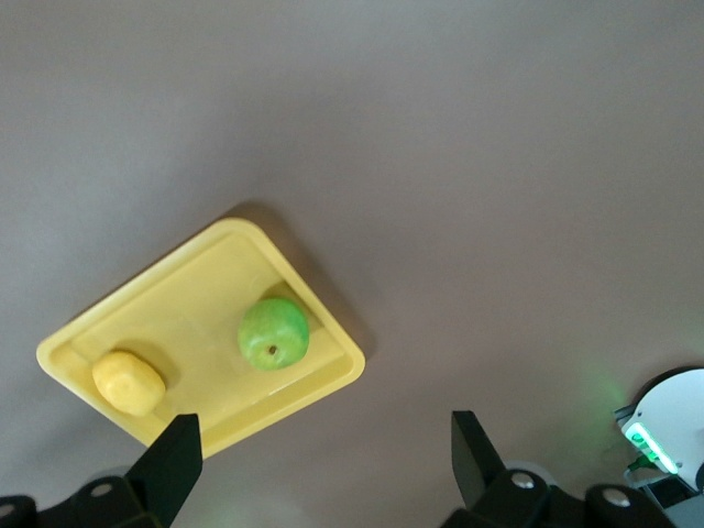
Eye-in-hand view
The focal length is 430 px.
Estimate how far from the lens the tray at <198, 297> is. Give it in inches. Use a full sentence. In camera coordinates, the tray at <198, 297> has a depth of 20.0 inches.
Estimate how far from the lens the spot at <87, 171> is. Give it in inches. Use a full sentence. In camera coordinates, the spot at <87, 171> has a depth of 17.1 inches.
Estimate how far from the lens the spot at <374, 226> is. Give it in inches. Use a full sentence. In camera coordinates, the spot at <374, 226> has a depth of 18.9 inches.
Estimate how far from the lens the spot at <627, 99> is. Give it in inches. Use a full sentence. In camera coordinates, the spot at <627, 99> has a depth of 16.9 inches.
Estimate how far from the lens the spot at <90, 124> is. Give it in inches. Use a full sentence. In camera coordinates, the spot at <90, 124> has a depth of 16.3 inches.
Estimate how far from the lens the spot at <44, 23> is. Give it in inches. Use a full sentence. In camera coordinates, the spot at <44, 23> has a depth of 14.7 inches.
